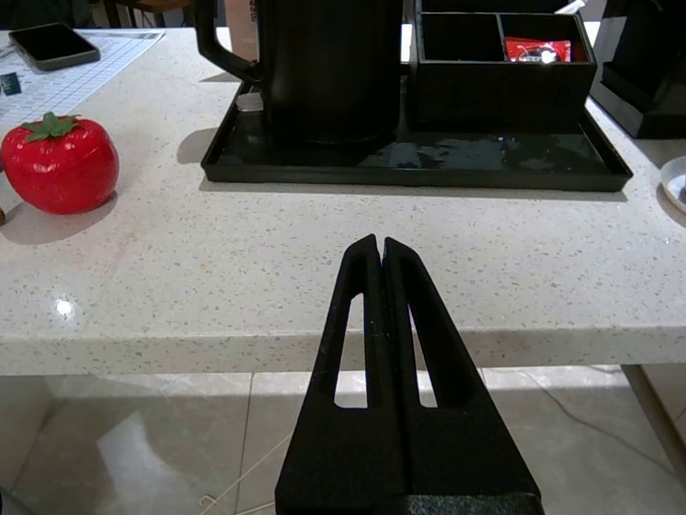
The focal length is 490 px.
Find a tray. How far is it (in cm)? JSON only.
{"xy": [571, 160], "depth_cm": 44.4}
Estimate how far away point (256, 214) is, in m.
0.398
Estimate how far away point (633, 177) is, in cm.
43.0
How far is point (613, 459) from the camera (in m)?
1.161
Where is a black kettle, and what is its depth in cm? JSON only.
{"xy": [325, 73], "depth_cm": 42.5}
